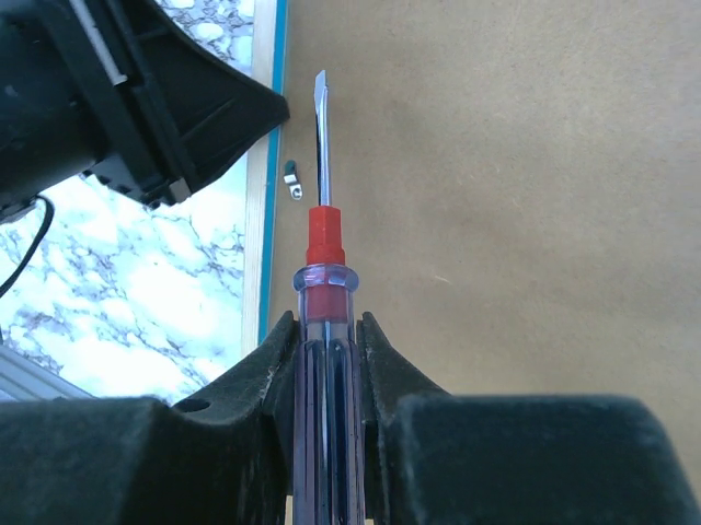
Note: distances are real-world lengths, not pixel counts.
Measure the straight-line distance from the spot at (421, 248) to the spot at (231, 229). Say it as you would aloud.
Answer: fourteen centimetres
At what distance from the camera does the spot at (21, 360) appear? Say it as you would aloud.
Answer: forty-nine centimetres
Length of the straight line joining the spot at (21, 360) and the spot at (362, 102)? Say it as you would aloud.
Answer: fifty-one centimetres
